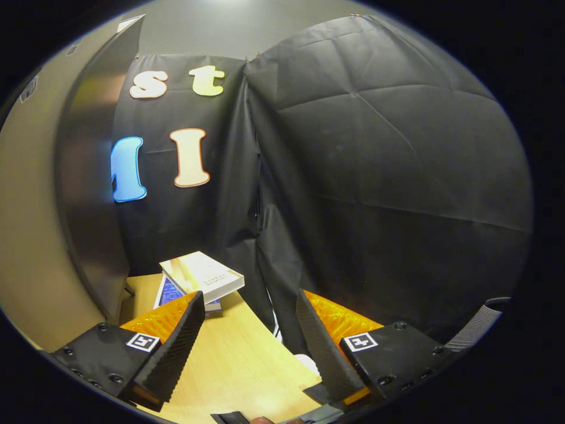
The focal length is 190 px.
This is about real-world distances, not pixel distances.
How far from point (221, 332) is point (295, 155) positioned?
0.714 metres

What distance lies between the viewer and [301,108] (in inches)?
23.25

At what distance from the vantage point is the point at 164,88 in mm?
583

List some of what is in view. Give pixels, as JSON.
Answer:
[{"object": "grey cabinet door", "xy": [86, 194]}, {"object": "wooden tabletop", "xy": [232, 364]}]

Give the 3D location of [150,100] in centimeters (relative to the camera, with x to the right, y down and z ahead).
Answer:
(-57.0, -59.8, 55.8)

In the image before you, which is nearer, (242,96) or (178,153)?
(178,153)

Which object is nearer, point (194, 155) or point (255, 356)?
point (255, 356)

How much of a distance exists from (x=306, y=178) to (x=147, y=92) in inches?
34.12

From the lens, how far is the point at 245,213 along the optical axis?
904 mm

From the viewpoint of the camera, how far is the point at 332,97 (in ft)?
1.602

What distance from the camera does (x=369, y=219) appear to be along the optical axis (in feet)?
1.643

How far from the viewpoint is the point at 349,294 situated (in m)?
0.587

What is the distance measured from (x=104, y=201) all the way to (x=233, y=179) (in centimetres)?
61.6

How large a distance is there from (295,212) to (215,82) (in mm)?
901

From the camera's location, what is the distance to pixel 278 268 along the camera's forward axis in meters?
0.872

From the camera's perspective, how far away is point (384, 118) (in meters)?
0.397

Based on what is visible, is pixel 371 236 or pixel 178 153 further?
pixel 178 153

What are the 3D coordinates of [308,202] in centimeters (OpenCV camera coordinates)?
(9.9, -4.1, 69.4)
